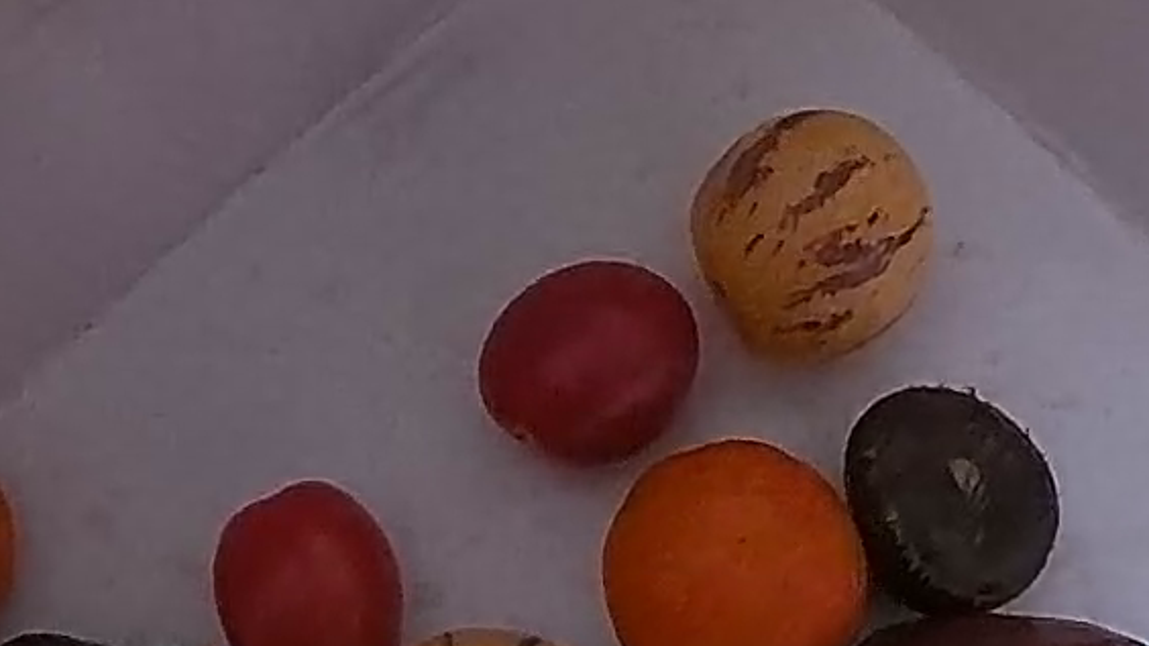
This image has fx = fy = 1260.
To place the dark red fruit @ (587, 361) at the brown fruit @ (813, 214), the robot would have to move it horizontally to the right in the image.
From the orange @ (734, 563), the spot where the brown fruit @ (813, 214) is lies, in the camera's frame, 14 millimeters to the right, 55 millimeters up and 14 millimeters forward.
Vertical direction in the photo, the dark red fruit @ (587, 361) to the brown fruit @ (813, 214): up.
